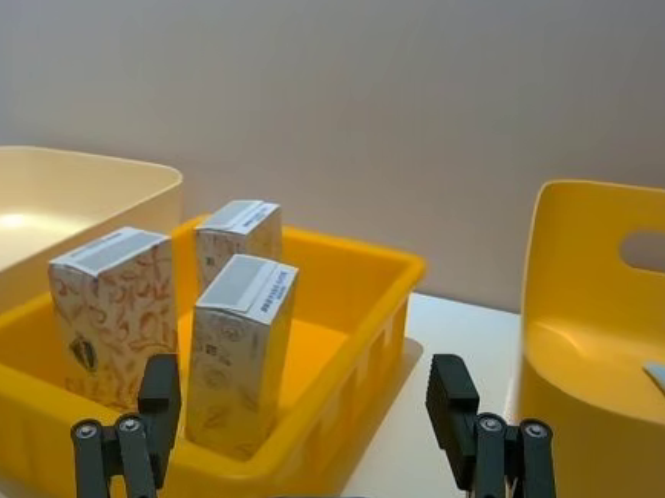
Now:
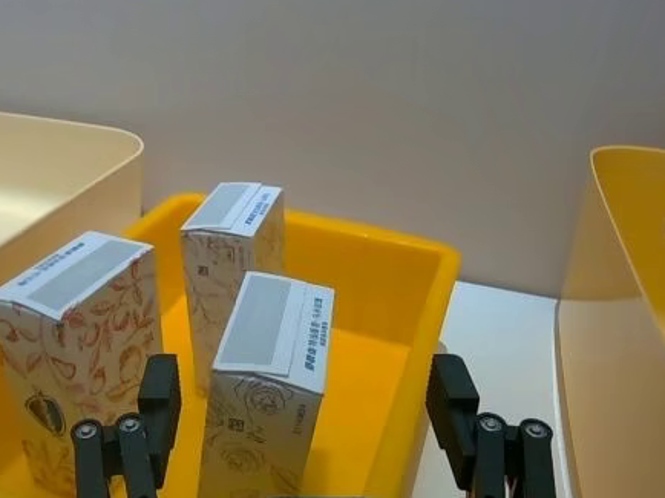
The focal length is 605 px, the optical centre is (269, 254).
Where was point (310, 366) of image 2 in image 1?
[264, 309]
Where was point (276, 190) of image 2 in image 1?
[274, 206]
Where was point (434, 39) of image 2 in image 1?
[416, 92]
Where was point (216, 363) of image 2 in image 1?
[198, 303]
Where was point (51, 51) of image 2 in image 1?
[113, 102]
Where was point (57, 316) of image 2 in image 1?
[94, 274]
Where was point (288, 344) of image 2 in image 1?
[253, 294]
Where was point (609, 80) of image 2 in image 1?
[560, 125]
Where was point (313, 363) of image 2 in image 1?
[267, 308]
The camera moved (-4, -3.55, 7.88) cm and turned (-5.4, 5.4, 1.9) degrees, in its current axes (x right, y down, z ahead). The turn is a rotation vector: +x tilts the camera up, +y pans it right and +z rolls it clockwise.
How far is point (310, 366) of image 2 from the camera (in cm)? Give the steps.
In image 1: (264, 309)
Lens distortion: small
Corrected for the turn = (264, 309) rotated by (5.4, -5.4, -1.9) degrees = (208, 253)
Disparity in y = 253 - 366 = -113 px
Pixels from centre = 253 - 254 = -1 px
Depth = (focal length * move down - pixels from centre * move ahead) / disparity = (605 * (-3.55) - (-1) * 7.88) / (-113) = (-2147.75 - (-7.88)) / (-113) = -2139.87 / (-113) = 18.9 cm
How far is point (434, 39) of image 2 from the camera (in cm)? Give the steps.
In image 1: (416, 92)
Lens distortion: small
Corrected for the turn = (416, 92) rotated by (5.4, -5.4, -1.9) degrees = (354, 29)
Disparity in x = 354 - 434 = -80 px
Pixels from centre = 354 - 269 = 85 px
Depth = (focal length * move right - pixels from centre * move ahead) / disparity = (605 * (-4) - 85 * 7.88) / (-80) = (-2420 - 669.8) / (-80) = -3089.8 / (-80) = 38.6 cm
